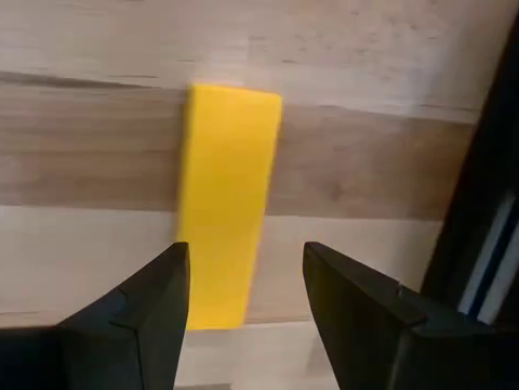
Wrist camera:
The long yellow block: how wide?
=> 3.3cm
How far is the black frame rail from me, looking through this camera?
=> 14.2cm
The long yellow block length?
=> 9.8cm
